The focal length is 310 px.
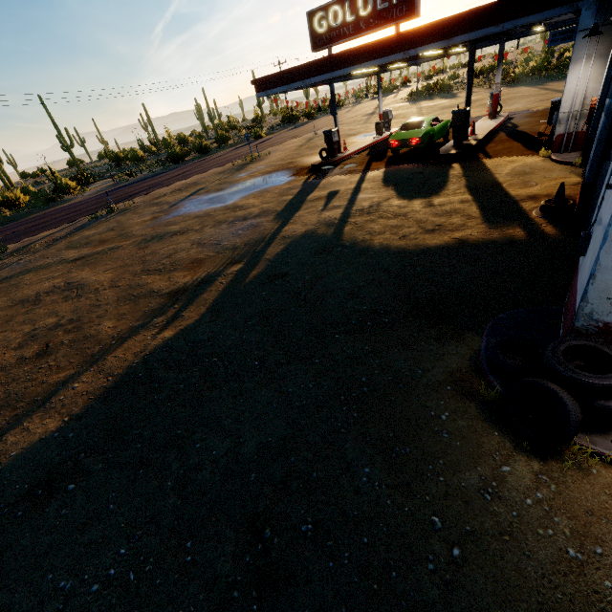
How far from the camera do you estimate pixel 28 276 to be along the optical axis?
11.7 m

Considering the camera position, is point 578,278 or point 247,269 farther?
point 247,269

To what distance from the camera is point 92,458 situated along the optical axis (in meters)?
4.44

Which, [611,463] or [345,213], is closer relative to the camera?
[611,463]

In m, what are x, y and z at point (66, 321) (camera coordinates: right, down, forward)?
(-6.30, 0.41, 8.05)

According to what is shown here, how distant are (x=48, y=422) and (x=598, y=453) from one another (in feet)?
24.9

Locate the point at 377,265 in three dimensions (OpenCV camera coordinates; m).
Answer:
(1.68, -0.96, 7.23)

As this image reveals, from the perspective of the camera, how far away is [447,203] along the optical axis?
9445mm

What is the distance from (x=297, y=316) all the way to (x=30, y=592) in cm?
495

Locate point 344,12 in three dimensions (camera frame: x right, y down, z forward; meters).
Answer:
(1.77, -13.37, 13.96)

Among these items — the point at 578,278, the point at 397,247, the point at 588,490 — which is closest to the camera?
the point at 588,490

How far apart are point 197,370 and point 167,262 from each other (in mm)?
5870

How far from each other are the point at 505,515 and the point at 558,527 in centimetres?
40

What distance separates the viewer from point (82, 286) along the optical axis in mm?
9875

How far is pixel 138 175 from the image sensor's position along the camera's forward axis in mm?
31109

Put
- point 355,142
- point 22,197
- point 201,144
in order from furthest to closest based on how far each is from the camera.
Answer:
point 201,144 → point 22,197 → point 355,142

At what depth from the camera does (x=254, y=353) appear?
5570 millimetres

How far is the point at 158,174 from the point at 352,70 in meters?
22.6

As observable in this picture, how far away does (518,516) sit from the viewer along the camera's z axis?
9.25ft

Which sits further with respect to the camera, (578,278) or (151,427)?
(151,427)

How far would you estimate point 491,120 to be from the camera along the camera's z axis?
61.7 feet

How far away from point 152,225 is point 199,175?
36.0ft

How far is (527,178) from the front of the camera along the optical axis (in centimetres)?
986
